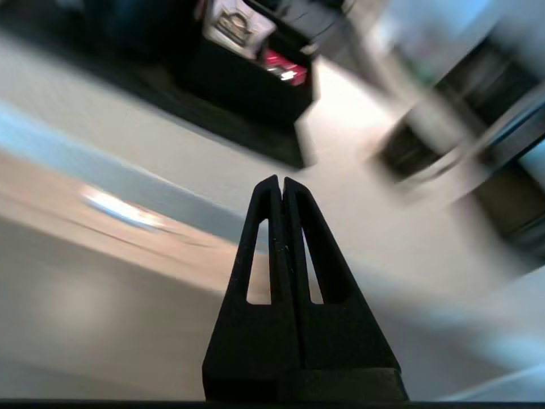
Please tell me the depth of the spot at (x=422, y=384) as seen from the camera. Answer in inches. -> 29.7 in
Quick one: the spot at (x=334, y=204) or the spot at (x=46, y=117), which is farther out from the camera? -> the spot at (x=334, y=204)
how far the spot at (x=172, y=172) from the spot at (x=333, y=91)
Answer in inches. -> 19.8 in
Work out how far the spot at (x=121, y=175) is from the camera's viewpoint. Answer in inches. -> 12.3 in
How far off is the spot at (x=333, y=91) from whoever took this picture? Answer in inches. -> 29.3 in
